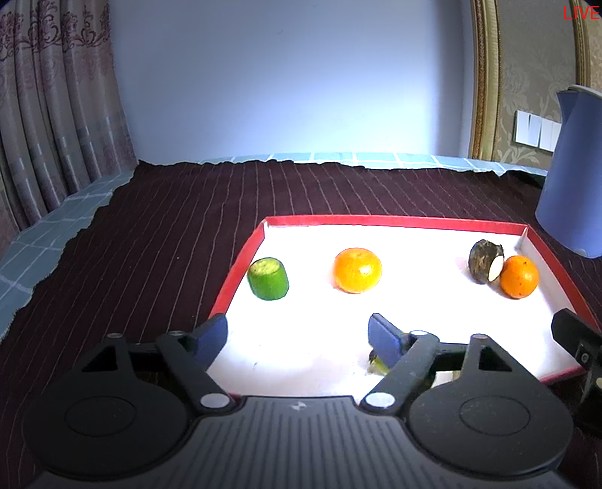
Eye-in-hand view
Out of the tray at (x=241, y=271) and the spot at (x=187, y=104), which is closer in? The tray at (x=241, y=271)
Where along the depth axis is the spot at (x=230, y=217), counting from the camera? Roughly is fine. About 37 centimeters
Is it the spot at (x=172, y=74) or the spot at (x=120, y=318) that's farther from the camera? The spot at (x=172, y=74)
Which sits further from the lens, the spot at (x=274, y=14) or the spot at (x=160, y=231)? The spot at (x=274, y=14)
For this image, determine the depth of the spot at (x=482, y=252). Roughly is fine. About 22 centimeters
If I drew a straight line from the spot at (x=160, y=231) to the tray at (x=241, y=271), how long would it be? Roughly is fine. About 19 centimeters
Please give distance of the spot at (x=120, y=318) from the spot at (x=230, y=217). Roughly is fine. About 20 centimeters
